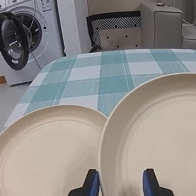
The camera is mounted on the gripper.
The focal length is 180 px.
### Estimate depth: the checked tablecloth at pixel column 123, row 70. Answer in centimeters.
about 44 centimeters

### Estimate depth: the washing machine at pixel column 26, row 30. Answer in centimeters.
about 118 centimeters

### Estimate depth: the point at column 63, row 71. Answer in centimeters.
about 49 centimeters

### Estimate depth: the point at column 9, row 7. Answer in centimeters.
about 116 centimeters

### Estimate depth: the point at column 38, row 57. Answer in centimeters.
about 141 centimeters

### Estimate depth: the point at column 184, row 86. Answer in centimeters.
about 19 centimeters

